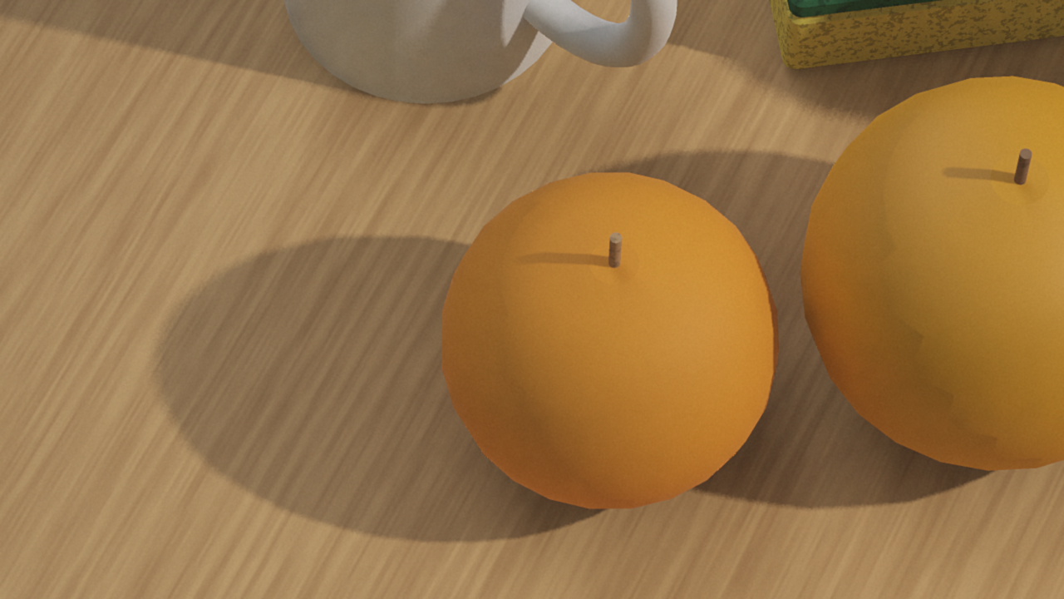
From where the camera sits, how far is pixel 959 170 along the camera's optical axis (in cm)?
83.3

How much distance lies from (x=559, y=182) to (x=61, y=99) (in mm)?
136

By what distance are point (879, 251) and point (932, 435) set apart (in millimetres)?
42

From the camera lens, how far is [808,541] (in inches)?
34.46

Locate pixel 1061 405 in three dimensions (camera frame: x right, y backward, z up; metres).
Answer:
(0.109, -0.834, -0.022)

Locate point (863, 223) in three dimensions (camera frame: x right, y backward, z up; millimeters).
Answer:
(68, -838, 16)

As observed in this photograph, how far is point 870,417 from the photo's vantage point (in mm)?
858

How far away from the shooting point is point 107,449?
0.884m

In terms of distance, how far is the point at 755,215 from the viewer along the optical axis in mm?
915

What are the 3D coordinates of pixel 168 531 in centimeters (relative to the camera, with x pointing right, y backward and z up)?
(-7.8, -87.5, -5.0)

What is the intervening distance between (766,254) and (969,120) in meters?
0.084

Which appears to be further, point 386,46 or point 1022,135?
point 386,46

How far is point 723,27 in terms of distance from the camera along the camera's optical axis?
940mm

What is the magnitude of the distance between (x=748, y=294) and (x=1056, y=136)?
2.80 inches

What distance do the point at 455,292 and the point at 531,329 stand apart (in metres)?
0.026

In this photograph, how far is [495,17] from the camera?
35.62 inches

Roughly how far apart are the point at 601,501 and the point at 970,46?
158 millimetres

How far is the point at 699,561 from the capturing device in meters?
0.873

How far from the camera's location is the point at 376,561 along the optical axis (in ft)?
2.860

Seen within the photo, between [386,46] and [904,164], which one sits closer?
[904,164]
